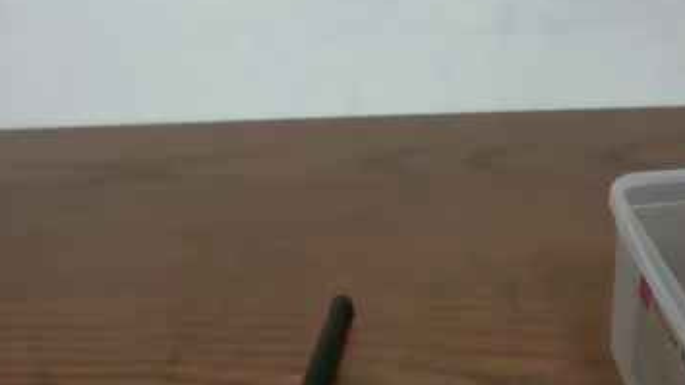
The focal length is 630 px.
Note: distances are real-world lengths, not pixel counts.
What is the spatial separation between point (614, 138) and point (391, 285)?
0.270m

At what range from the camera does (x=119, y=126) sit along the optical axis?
0.652m

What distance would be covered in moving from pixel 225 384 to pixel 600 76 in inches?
16.68

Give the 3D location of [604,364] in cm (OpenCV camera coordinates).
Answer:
(13.9, 9.2, 31.6)

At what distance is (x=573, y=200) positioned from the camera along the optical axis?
0.455m

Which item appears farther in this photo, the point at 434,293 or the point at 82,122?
the point at 82,122

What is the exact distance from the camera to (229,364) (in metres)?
0.354

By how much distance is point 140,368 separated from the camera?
14.16 inches

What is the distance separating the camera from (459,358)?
33.4 cm

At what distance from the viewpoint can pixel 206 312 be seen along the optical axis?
39.5 centimetres

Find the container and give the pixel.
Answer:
[664, 329]

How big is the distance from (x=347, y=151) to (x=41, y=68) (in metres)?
0.302

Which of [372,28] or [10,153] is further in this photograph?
[10,153]

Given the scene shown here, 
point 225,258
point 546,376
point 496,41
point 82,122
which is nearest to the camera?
point 546,376

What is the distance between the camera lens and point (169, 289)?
1.376ft

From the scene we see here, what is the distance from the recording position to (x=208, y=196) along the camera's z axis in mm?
519

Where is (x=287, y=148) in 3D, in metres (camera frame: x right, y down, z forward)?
(-0.047, -0.039, 0.577)

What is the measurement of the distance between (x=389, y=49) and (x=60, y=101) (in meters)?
0.322
